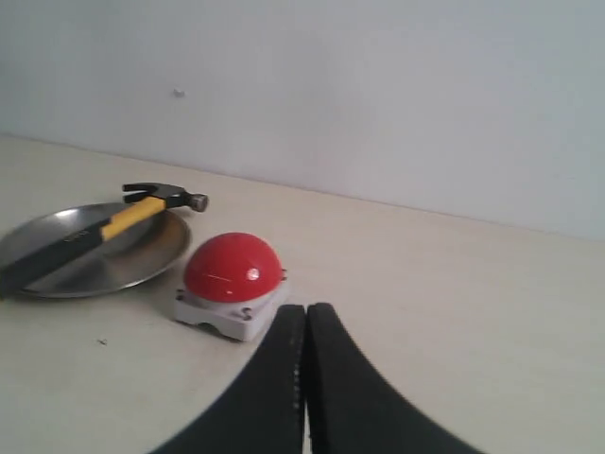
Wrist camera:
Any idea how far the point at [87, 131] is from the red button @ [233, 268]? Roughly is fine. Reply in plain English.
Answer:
It's about 551 millimeters.
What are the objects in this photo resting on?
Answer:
A plain, pale tabletop
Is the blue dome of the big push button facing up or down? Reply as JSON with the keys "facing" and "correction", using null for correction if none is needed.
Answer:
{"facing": "up", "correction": "The dome is red, not blue."}
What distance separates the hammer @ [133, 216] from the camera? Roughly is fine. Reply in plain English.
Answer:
Close to 516 millimeters.
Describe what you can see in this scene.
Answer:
A hammer with a black and yellow-orange handle lies across a round, shallow metal dish on the left. Beside it is a large domed push button on a white base, and the right side of the surface is empty. A dark, pointed gripper reaches in from the bottom of the view.
